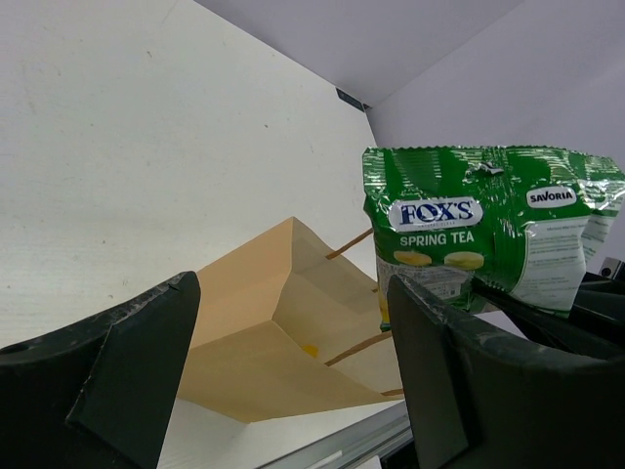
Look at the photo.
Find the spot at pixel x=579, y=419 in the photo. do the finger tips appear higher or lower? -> The finger tips are higher in the photo.
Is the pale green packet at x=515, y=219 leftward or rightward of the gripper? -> Right, judging by the image.
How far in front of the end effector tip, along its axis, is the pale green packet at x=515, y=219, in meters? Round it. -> 0.04 m along the approach axis.
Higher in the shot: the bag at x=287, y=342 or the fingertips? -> The fingertips are higher in the shot.
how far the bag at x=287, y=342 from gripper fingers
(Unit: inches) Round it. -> It's 3 in.
